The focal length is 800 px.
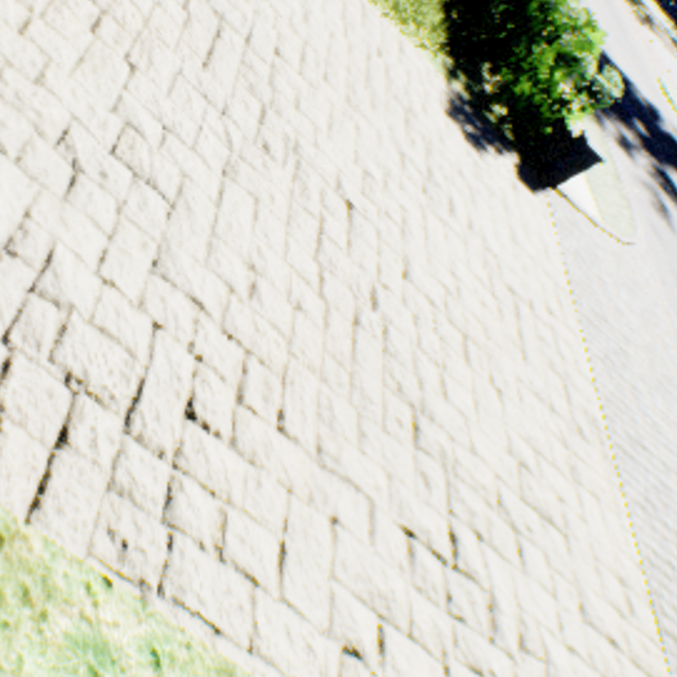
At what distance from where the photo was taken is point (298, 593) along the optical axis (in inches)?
215

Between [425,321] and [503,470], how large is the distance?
1.49m

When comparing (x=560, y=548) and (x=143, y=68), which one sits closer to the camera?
(x=143, y=68)

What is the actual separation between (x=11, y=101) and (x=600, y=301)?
10.1 m

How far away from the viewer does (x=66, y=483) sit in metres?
4.34

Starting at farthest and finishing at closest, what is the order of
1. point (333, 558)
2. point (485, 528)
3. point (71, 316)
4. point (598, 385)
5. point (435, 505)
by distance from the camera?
1. point (598, 385)
2. point (485, 528)
3. point (435, 505)
4. point (333, 558)
5. point (71, 316)

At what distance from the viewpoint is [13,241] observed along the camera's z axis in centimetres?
464

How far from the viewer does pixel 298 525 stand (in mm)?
5714

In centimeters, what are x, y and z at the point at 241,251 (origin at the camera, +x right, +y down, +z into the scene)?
(-80, -71, 651)

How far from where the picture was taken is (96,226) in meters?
5.27

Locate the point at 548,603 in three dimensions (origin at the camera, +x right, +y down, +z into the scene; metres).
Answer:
(1.62, 2.08, 7.86)

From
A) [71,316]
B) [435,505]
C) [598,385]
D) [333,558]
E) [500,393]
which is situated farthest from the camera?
[598,385]

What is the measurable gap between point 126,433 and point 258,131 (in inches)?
150

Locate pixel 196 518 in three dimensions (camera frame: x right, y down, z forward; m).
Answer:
(-0.87, 1.03, 5.01)

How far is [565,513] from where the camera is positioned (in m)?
8.93

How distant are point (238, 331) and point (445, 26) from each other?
10.6 metres

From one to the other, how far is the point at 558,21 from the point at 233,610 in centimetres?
1289

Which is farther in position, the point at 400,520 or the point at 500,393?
the point at 500,393

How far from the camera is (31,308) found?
456cm

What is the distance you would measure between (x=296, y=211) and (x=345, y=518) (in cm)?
275

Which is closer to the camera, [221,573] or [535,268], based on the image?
[221,573]

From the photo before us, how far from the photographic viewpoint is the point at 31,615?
12.9 ft

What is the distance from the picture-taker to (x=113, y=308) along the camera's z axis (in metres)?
5.11
